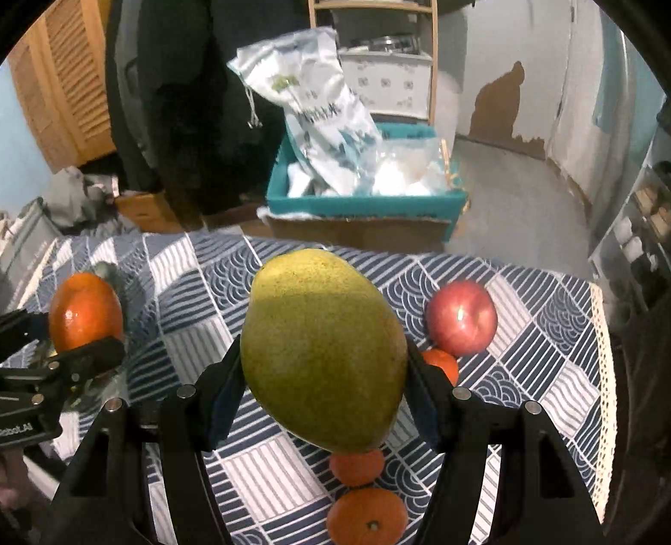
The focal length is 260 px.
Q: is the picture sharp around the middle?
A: yes, the middle is fairly sharp and clearly lit.
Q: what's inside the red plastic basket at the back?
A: the basket is teal, not red; it holds plastic bags
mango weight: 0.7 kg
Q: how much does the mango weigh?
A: 0.7 kg
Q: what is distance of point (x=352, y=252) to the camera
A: ~30.2 centimeters
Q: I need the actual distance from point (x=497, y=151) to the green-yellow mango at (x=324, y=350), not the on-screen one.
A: ~165.7 centimeters
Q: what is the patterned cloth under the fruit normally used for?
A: covering a table
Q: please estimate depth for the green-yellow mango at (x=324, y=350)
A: ~7.7 centimeters
